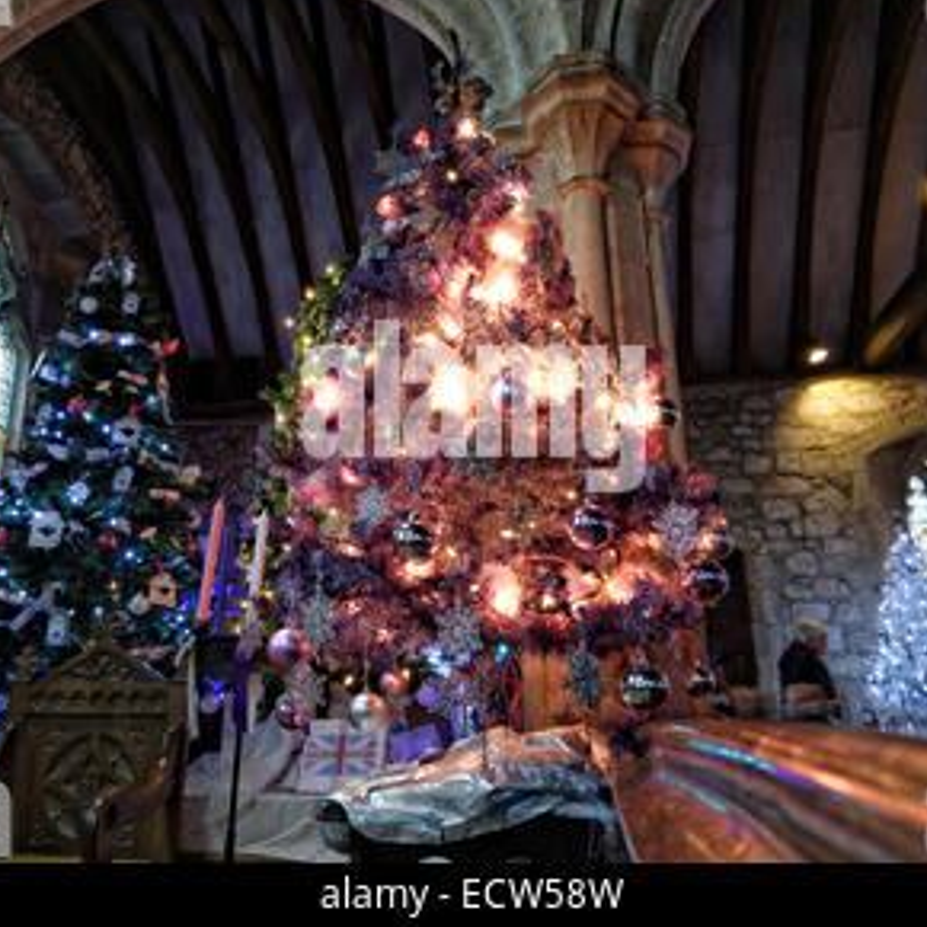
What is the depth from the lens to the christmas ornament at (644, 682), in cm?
191.7
